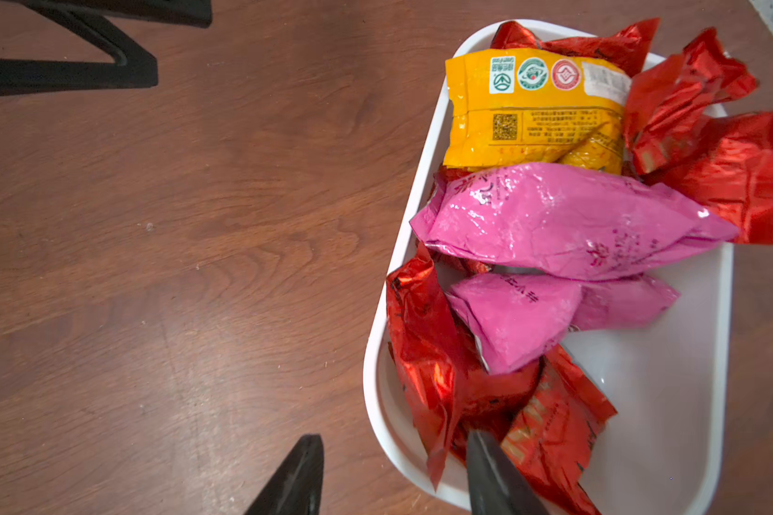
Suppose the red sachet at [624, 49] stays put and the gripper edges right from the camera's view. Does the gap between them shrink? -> Yes.
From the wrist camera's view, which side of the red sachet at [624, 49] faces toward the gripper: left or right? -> Left.
